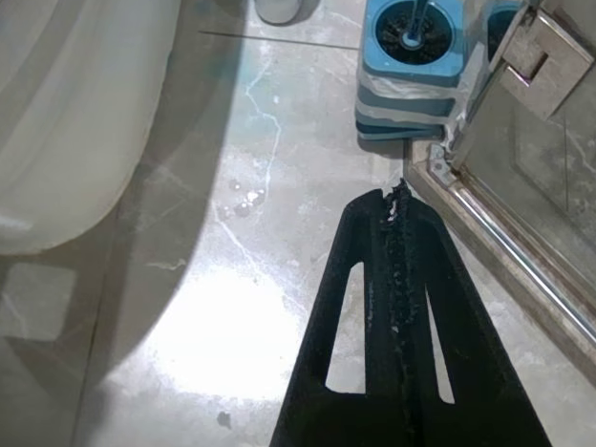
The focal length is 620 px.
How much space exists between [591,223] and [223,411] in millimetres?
412

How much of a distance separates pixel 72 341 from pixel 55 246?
10.9 centimetres

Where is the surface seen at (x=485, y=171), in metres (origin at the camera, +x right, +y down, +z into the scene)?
(0.200, -0.054, 0.646)

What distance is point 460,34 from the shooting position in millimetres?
595

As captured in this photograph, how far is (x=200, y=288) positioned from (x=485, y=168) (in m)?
0.335

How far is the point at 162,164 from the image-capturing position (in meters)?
0.750

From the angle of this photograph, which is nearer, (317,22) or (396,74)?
(396,74)

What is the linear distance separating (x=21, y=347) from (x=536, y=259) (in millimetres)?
557

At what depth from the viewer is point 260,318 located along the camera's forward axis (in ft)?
2.233

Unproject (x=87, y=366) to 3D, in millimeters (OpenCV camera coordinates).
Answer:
(-222, 152, 665)

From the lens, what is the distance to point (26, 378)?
0.661m

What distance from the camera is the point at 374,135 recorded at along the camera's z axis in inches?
28.25

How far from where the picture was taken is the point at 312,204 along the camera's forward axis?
2.391 ft

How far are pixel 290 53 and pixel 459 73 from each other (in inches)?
11.01

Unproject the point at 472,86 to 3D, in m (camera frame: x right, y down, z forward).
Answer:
(0.168, -0.130, 0.586)

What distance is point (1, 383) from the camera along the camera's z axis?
2.166ft

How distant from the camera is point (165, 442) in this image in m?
0.635

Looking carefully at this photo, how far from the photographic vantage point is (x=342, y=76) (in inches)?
31.25

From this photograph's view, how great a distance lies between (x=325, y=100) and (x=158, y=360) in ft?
1.214
